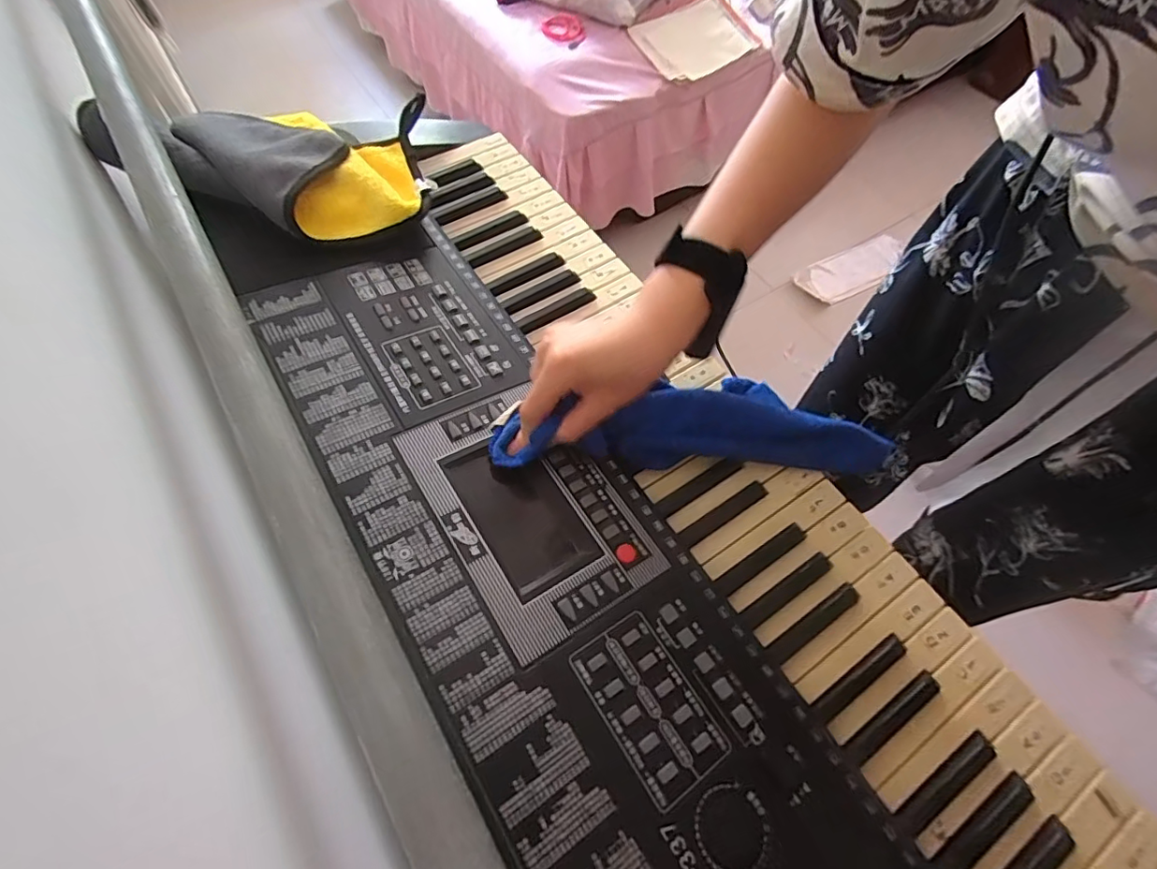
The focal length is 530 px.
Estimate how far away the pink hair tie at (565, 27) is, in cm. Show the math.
Opposite edges: (540, 28), (584, 29)
Actual size ≈ 10.5 cm
Apparent size = √((584 - 540)² + (29 - 28)²) = 44 px
Depth = focal length × actual size / apparent size = 530 × 10.5 / 44 = 126.5 cm
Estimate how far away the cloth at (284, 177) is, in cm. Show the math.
Opposite edges: (169, 129), (423, 111)
Actual size ≈ 22.4 cm
Apparent size = √((423 - 169)² + (129 - 111)²) = 255 px
Depth = focal length × actual size / apparent size = 530 × 22.4 / 255 = 46.6 cm
